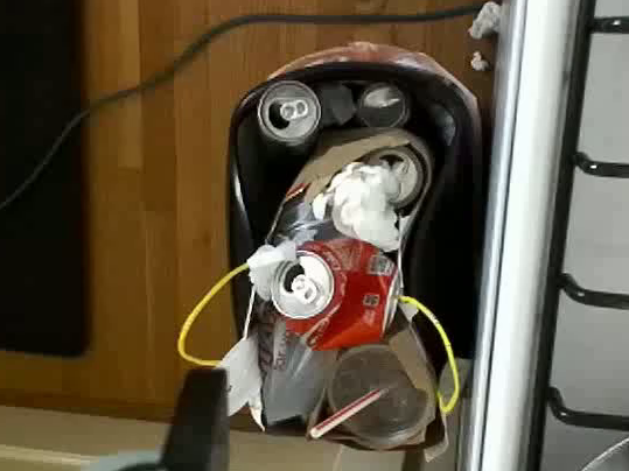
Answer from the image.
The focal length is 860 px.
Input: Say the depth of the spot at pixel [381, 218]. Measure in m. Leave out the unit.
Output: 0.729
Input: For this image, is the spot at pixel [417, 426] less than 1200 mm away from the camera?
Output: yes
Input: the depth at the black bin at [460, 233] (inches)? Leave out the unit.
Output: 30.4
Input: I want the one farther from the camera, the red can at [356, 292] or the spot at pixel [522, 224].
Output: red can at [356, 292]
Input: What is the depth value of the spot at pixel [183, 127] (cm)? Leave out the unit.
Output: 149.1
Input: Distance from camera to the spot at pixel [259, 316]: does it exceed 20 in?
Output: yes
